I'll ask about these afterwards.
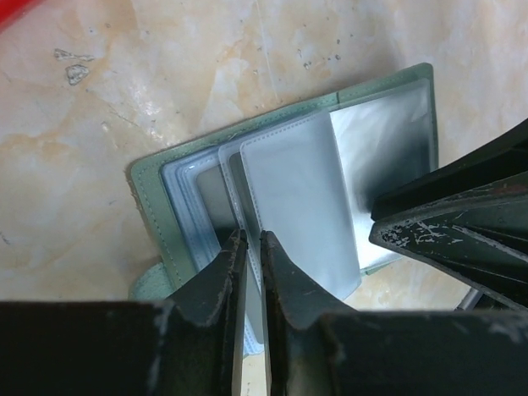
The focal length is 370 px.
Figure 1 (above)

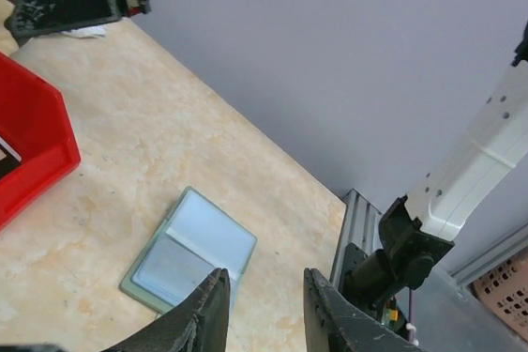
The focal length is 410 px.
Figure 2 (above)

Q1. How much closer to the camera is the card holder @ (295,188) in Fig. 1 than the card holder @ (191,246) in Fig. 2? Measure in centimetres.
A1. 24.9 centimetres

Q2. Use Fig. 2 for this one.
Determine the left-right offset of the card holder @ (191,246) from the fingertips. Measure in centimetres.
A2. 7.7 centimetres to the left

